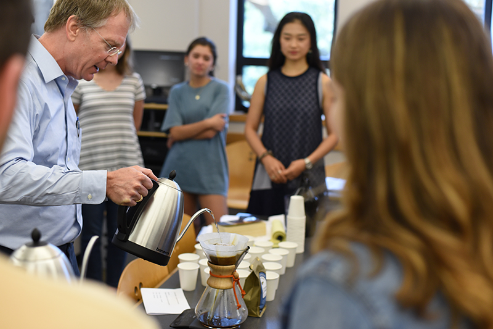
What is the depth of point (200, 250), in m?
1.617
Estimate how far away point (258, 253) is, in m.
1.616
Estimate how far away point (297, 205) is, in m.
1.859
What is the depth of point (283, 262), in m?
1.616
